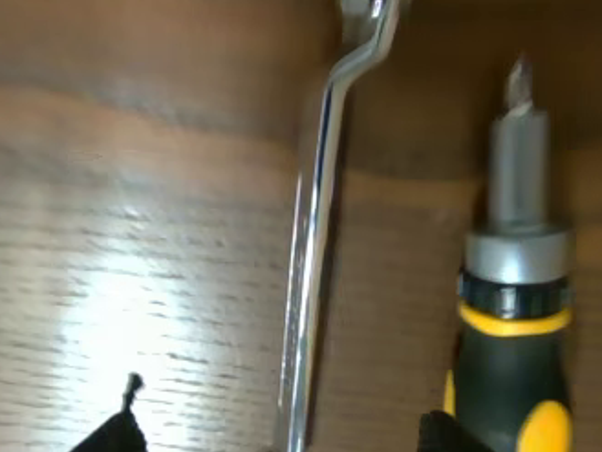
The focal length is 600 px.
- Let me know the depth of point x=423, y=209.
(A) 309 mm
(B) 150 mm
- (B) 150 mm
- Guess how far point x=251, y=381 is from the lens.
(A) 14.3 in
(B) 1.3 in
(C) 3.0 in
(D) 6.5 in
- (D) 6.5 in
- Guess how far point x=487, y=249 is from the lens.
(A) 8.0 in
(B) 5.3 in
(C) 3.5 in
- (B) 5.3 in
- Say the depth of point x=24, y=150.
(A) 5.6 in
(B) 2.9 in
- (A) 5.6 in
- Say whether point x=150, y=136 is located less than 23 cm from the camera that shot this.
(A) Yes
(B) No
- (A) Yes
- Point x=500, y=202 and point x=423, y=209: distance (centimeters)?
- 2.0 cm
